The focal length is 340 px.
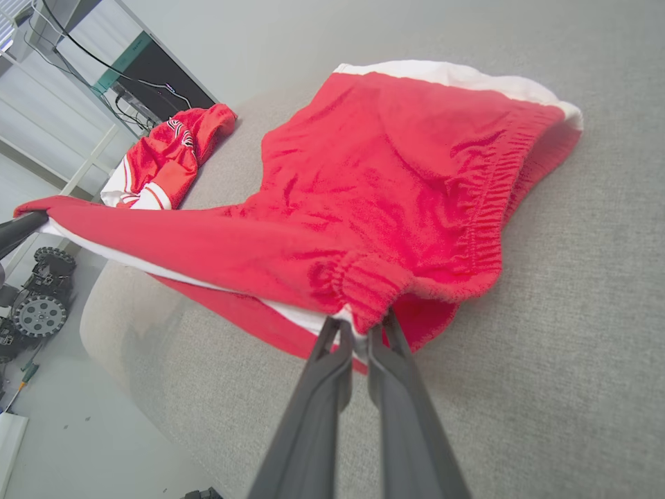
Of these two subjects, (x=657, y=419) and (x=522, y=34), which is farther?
(x=522, y=34)

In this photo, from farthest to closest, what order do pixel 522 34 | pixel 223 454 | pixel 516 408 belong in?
pixel 522 34
pixel 223 454
pixel 516 408

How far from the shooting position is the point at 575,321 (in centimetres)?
12.4

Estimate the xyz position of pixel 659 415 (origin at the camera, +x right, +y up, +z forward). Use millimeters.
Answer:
(106, -53, 95)

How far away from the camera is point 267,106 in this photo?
1.631 feet

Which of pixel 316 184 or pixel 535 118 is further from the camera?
pixel 316 184

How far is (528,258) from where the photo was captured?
14.9 cm

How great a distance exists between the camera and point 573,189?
154mm

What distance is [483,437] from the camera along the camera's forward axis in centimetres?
12.2

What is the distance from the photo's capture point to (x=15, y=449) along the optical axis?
1.222m

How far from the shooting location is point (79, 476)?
942 millimetres

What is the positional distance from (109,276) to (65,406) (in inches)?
41.39

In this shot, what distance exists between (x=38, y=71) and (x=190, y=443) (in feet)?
8.633

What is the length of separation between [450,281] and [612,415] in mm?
76

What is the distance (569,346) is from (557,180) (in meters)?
0.085

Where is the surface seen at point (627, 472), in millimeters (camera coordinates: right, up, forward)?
(93, -70, 92)

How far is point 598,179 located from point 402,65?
0.616 ft

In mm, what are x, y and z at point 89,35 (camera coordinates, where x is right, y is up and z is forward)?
(-1391, 1225, 2077)

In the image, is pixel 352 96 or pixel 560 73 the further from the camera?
pixel 352 96

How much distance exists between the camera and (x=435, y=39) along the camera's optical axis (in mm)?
331

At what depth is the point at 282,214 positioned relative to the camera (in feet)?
0.840

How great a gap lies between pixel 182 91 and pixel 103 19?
111.1cm

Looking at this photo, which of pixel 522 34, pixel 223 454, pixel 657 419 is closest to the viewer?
pixel 657 419
